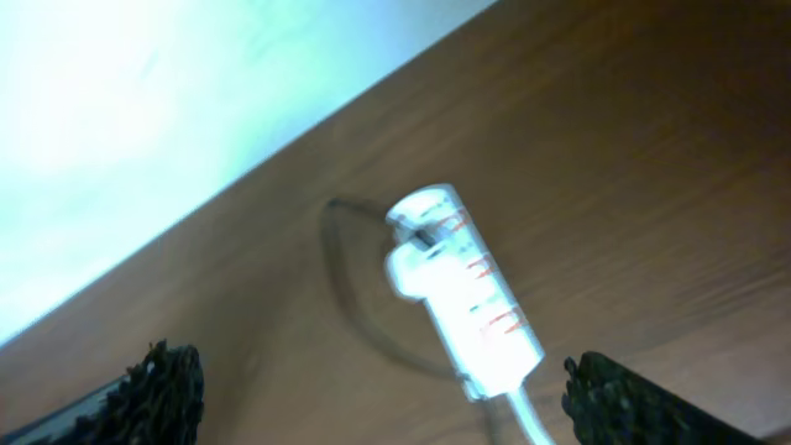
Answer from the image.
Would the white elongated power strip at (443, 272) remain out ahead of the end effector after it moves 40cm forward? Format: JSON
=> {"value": false}
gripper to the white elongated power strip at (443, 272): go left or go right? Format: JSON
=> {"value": "right"}
